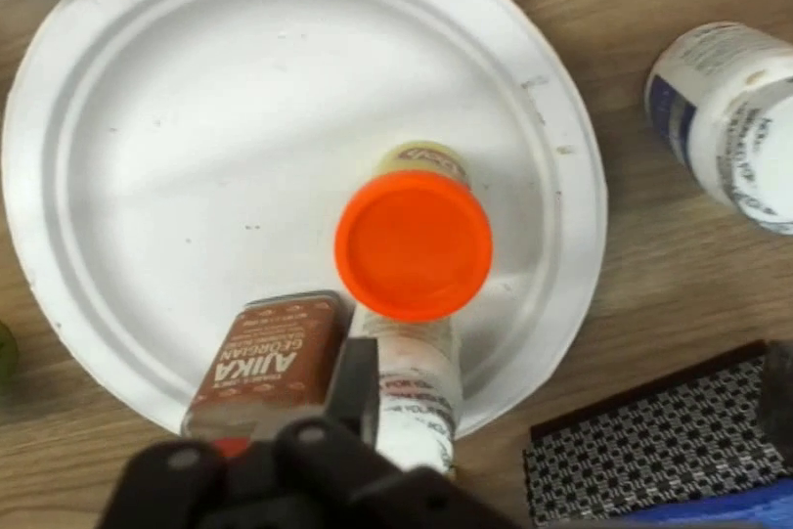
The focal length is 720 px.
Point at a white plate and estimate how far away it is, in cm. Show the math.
Position in the image: (280, 39)
Edge pixels: (3, 166), (602, 174)
Apparent size = sqrt((602 - 3)^2 + (174 - 166)^2) = 599 px
Actual size: about 21.2 cm
Depth = focal length * actual size / apparent size = 720 * 21.2 / 599 = 25.5 cm
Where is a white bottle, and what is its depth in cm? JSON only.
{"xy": [783, 140], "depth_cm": 17.8}
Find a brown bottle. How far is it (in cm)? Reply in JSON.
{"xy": [271, 370], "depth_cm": 24.2}
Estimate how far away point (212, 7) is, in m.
0.23
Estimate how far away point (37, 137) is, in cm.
24.9
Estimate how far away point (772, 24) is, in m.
0.25
